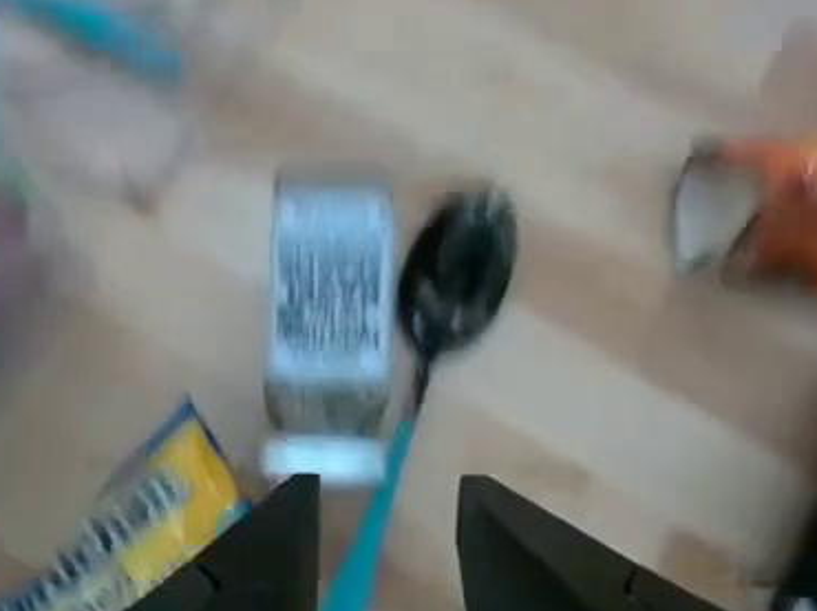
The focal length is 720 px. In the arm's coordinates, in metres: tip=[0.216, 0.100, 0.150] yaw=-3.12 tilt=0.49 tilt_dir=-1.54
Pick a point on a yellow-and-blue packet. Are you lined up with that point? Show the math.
Yellow-and-blue packet: at (173, 501)
Where the gripper would land: (358, 487)
Error right in the image ≈ -0.061 m
Error up in the image ≈ -0.005 m
Image right, in the arm's axes = (cos(yaw), sin(yaw)) = (cos(-3.12), sin(-3.12)) = (-1.000, -0.022)
Image up, in the arm's axes = (-sin(yaw), cos(yaw)) = (0.022, -1.000)
Move = error right · image right + error up · image up = -0.061 · (-1.000, -0.022) + (-0.005) · (0.022, -1.000) = (0.061, 0.006) m
Target = tip + move = (0.216, 0.100) + (0.061, 0.006) = (0.277, 0.106) m
Distance to move = √(0.061² + 0.006²) = 0.061 m
Lined up (within 0.02 m)? 0.061 ≥ 0.02, so no
